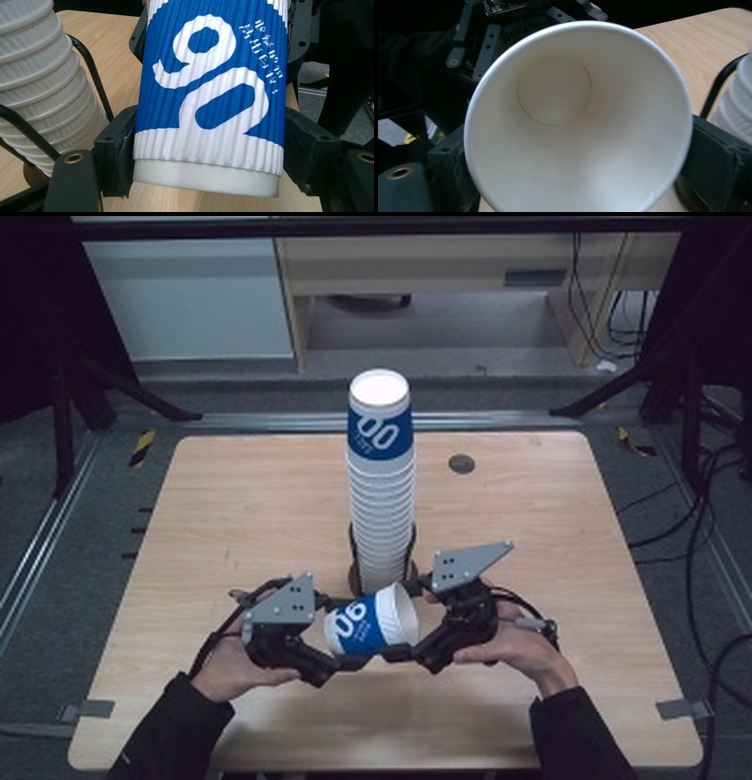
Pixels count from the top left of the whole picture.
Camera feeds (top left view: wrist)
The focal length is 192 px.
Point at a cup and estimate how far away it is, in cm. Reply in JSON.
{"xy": [212, 88], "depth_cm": 6.1}
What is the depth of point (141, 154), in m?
0.066
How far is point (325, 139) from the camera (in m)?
0.068
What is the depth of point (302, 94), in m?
1.218
